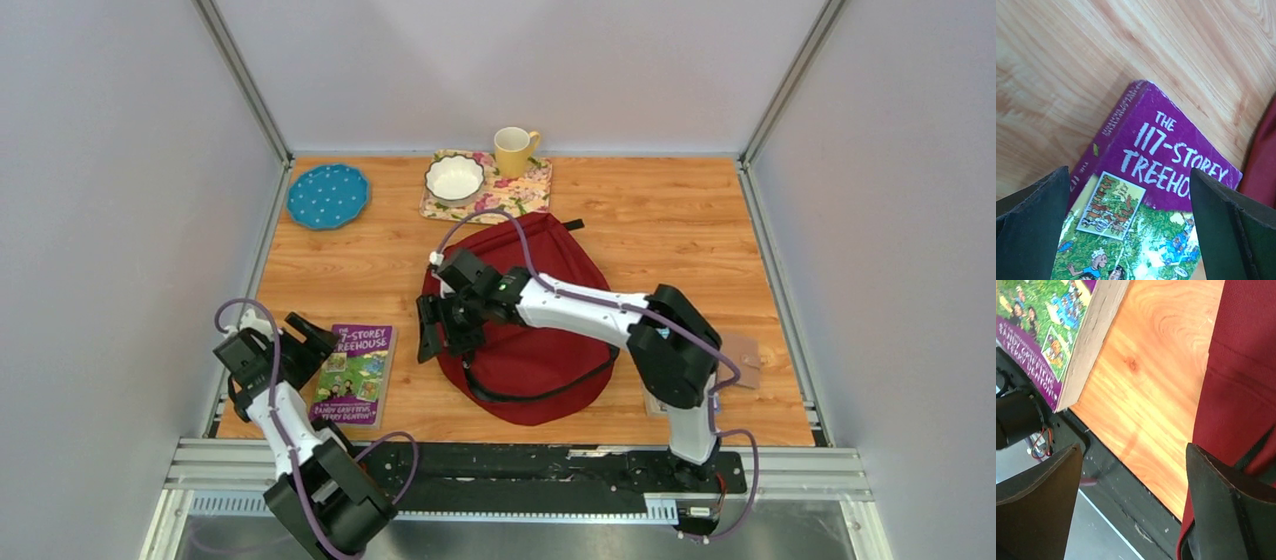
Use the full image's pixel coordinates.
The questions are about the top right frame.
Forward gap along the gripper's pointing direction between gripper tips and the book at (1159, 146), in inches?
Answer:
1.1
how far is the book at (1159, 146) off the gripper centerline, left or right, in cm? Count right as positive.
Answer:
+2.1
